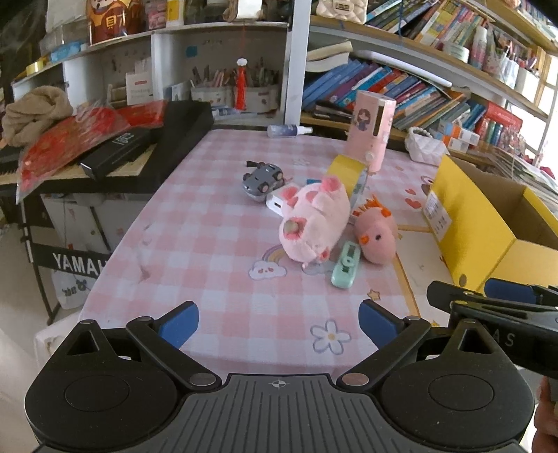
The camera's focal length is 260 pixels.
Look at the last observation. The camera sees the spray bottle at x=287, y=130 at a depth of 59.9 cm.
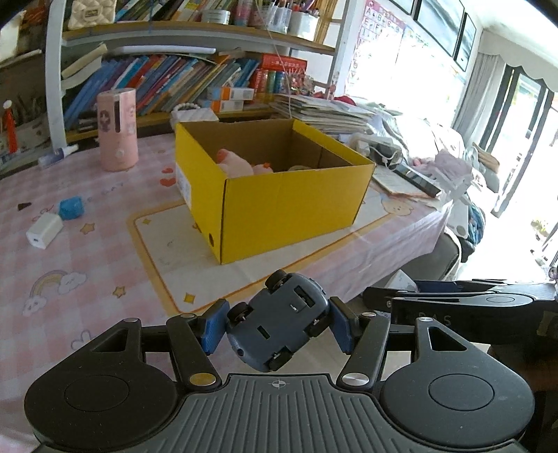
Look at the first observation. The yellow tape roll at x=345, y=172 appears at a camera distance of 32.7 cm.
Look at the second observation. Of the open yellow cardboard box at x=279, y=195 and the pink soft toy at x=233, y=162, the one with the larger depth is the pink soft toy.
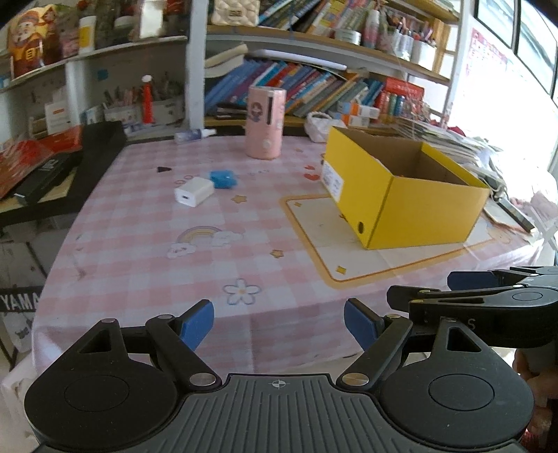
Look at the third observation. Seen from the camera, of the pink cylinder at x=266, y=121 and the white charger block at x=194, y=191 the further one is the pink cylinder.
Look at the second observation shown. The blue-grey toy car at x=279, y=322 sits 12.7 cm from the camera.
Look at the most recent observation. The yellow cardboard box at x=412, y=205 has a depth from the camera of 31.3 cm.
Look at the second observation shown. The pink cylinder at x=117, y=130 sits 38.5 cm from the camera.
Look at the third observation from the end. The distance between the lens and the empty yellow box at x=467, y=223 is 27.8 cm.
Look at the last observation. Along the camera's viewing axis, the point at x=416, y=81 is 95.1 cm out.
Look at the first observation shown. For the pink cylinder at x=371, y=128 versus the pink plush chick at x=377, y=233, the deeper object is the pink cylinder.
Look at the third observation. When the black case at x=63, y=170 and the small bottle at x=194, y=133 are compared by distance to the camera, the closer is the black case.
